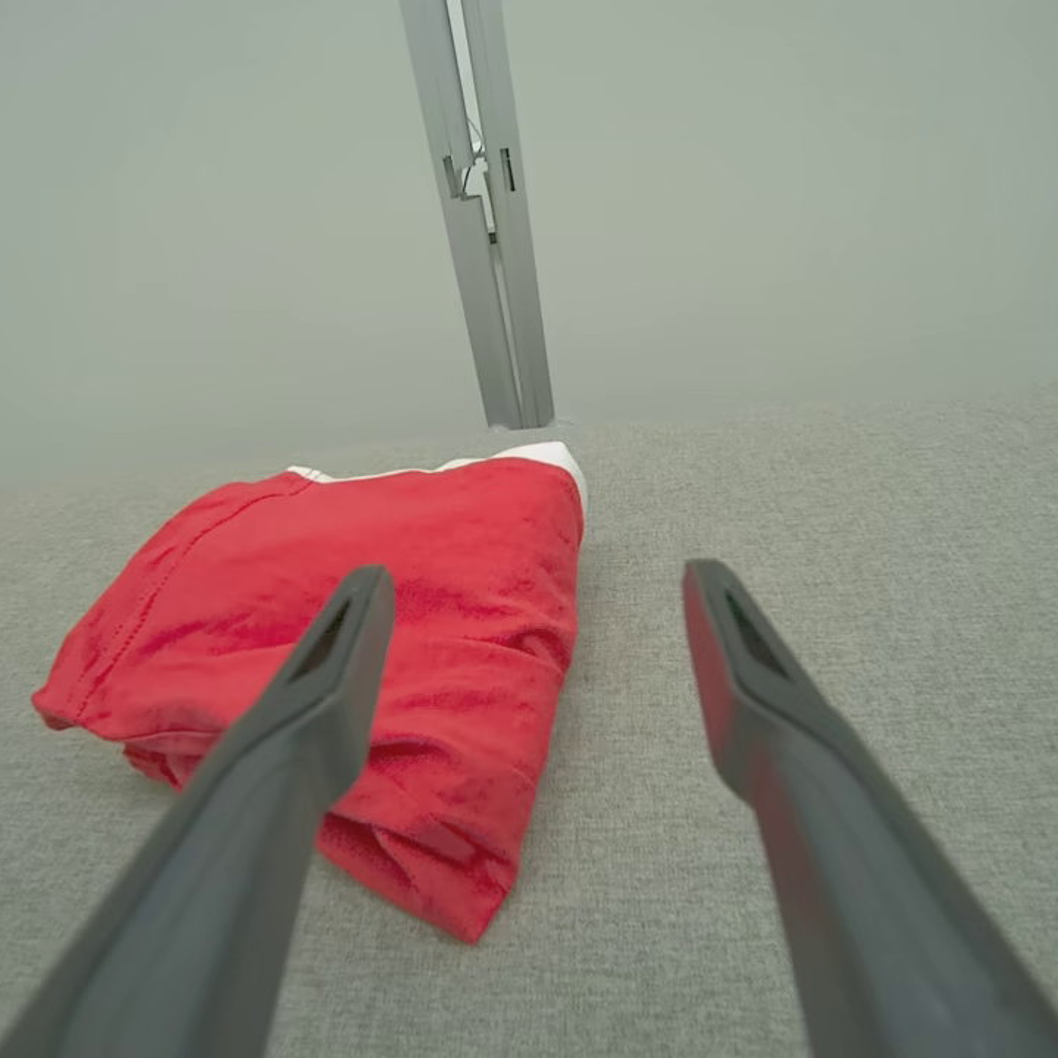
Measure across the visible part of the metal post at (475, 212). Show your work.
True size: about 8.0 cm
Opposite edges: (443, 218), (527, 204)
Size in the image = sqrt((527 - 443)^2 + (218 - 204)^2) = 85 px
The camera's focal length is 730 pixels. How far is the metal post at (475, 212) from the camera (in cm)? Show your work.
Depth = focal length * true size / size in the image = 730 * 8.0 / 85 = 68.7 cm
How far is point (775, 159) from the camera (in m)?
0.620
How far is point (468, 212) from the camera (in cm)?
68.0
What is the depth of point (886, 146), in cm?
60.3
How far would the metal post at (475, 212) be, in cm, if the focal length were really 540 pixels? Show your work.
Depth = focal length * true size / size in the image = 540 * 8.0 / 85 = 50.8 cm
